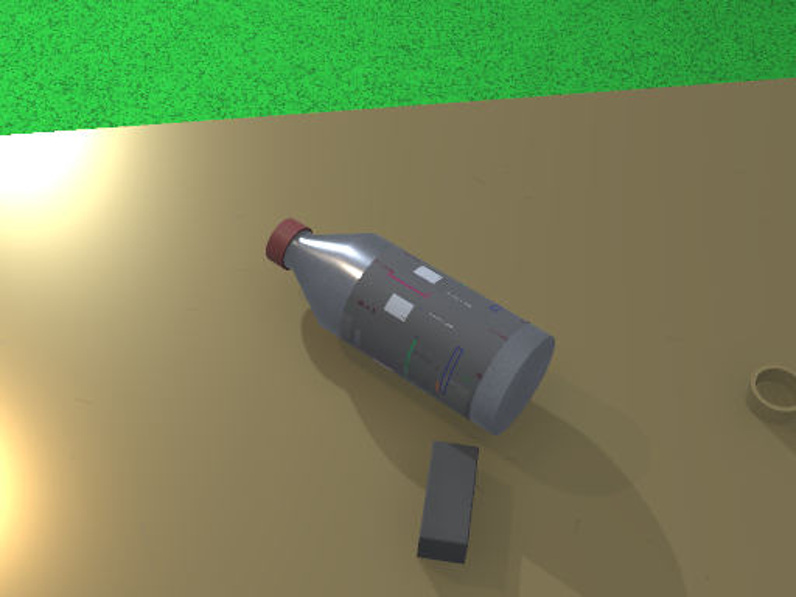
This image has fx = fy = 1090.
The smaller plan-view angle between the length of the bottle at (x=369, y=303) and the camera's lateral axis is 37 degrees.
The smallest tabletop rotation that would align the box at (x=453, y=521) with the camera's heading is 5 degrees.
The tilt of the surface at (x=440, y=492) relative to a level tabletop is 0 degrees.
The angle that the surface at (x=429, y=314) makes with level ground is 22 degrees.
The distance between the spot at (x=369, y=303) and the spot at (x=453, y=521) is 132 mm.
